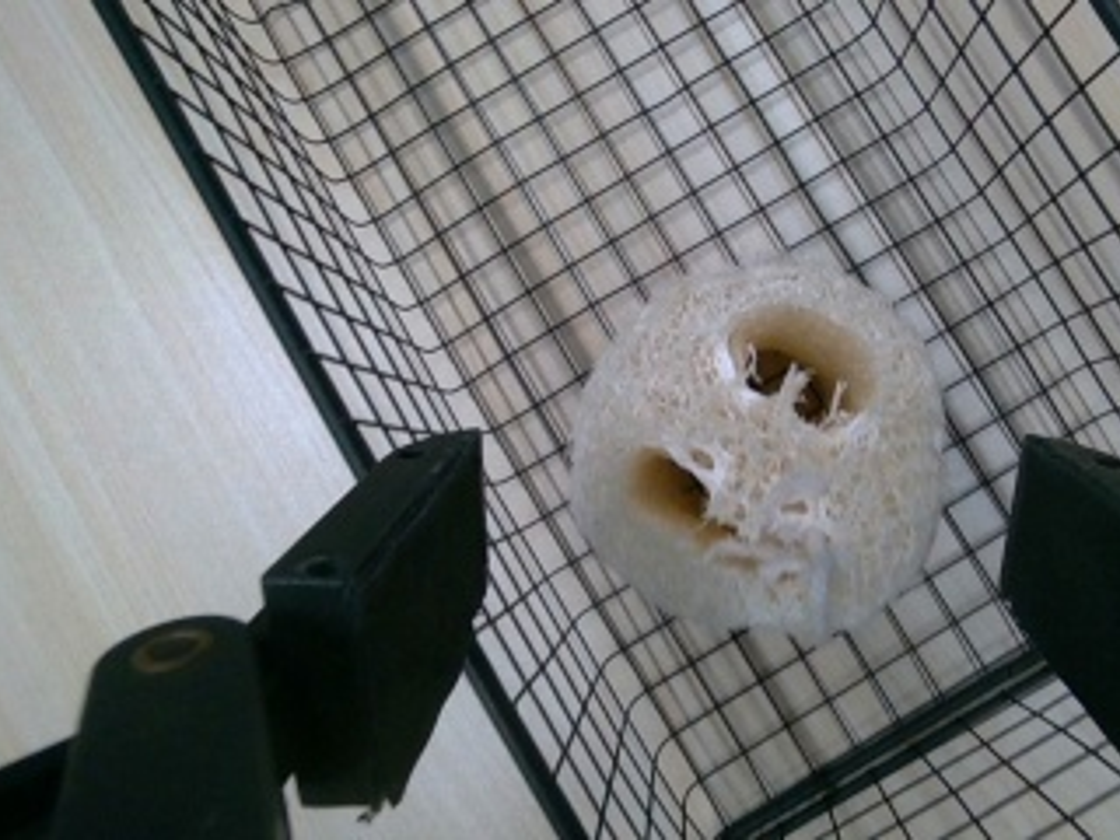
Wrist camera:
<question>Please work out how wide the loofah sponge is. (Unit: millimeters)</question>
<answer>~57 millimeters</answer>
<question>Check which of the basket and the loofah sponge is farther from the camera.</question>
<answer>the basket</answer>
